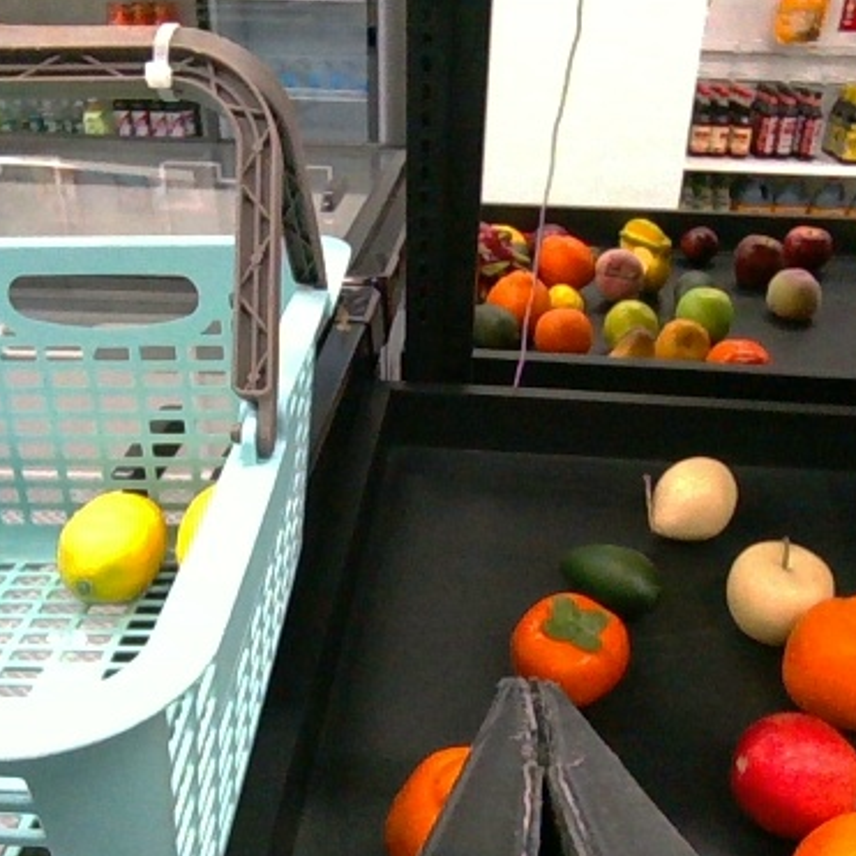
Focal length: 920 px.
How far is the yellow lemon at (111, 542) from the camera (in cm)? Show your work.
Physical span: about 6.3 cm
Edge pixels: (111, 492), (111, 603)
Span in pixels = 603 - 492 = 111 px
Distance from the camera = focal length * physical span / span in pixels = 920 * 6.3 / 111 = 52.2 cm
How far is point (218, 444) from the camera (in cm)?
55.2
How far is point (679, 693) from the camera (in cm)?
69.2
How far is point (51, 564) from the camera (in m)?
0.56
